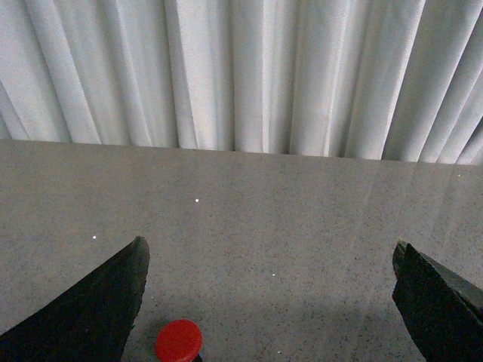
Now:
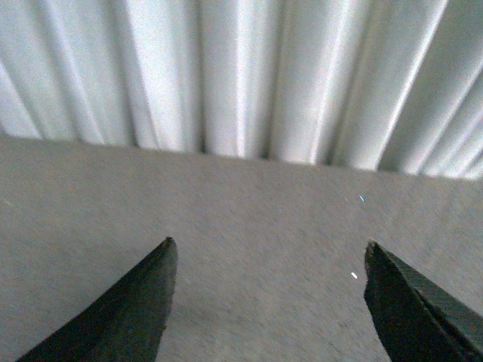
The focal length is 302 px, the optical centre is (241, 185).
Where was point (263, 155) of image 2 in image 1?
[284, 151]
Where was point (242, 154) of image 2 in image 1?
[267, 151]
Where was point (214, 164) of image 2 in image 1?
[243, 157]
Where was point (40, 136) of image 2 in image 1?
[101, 142]
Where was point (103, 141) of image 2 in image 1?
[152, 144]
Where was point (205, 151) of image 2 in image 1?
[235, 150]
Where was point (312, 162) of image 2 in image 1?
[326, 155]
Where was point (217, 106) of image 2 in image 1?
[245, 108]
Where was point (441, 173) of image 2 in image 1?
[438, 160]
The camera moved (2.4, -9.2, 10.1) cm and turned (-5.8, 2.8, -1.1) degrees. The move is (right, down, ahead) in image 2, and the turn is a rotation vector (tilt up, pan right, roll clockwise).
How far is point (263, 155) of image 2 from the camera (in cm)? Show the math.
Same point in image 1: (284, 151)
Lens distortion: small
Without the rotation = (284, 151) rotated by (5.8, -2.8, 1.1) degrees = (271, 121)
Shift in y = 121 - 155 = -34 px
Pixels from centre = 121 - 185 = -64 px
Depth = (focal length * move down - pixels from centre * move ahead) / shift = (302 * (-9.2) - (-64) * 10.1) / (-34) = (-2778.4 - (-646.4)) / (-34) = -2132 / (-34) = 62.7 cm
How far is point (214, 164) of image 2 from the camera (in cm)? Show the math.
Same point in image 1: (243, 157)
Lens distortion: small
Without the rotation = (243, 157) rotated by (5.8, -2.8, 1.1) degrees = (229, 126)
Shift in y = 126 - 164 = -38 px
Pixels from centre = 126 - 185 = -59 px
Depth = (focal length * move down - pixels from centre * move ahead) / shift = (302 * (-9.2) - (-59) * 10.1) / (-38) = (-2778.4 - (-595.9)) / (-38) = -2182.5 / (-38) = 57.4 cm
